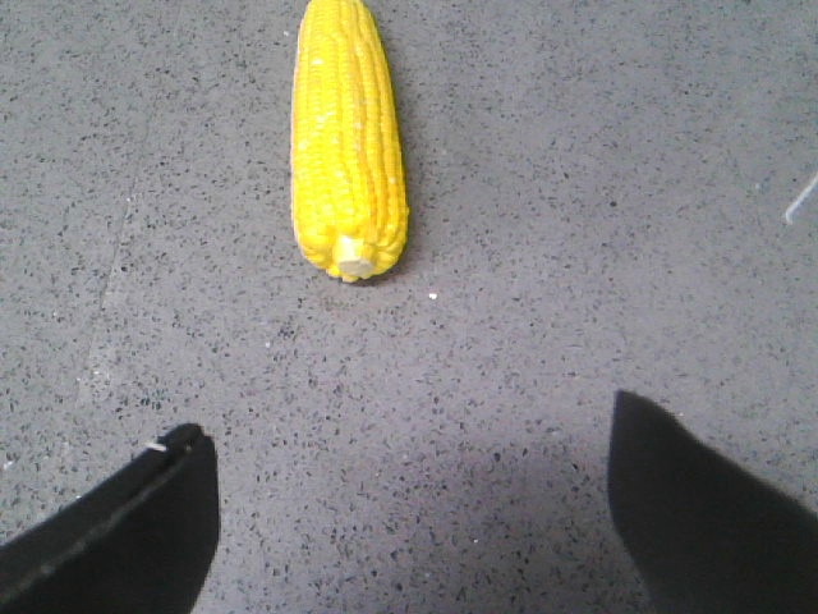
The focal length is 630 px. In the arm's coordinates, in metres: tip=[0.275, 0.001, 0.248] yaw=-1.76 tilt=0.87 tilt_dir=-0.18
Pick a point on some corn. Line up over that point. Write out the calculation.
Corn: at (347, 142)
Where the gripper would land: (426, 559)
Offset right in the picture ≈ -0.029 m
Offset up in the picture ≈ 0.158 m
Picture right, in the arm's axes = (cos(yaw), sin(yaw)) = (cos(-1.76), sin(-1.76)) = (-0.188, -0.982)
Picture up, in the arm's axes = (-sin(yaw), cos(yaw)) = (0.982, -0.188)
Move = offset right × picture right + offset up × picture up = -0.029 × (-0.188, -0.982) + 0.158 × (0.982, -0.188) = (0.161, -0.001) m
Target = tip + move = (0.275, 0.001) + (0.161, -0.001) = (0.436, 0.000) m
Distance to move = √(0.161² + (-0.001)²) = 0.161 m
Lined up before the move (within 0.02 m)? 0.161 ≥ 0.02, so no
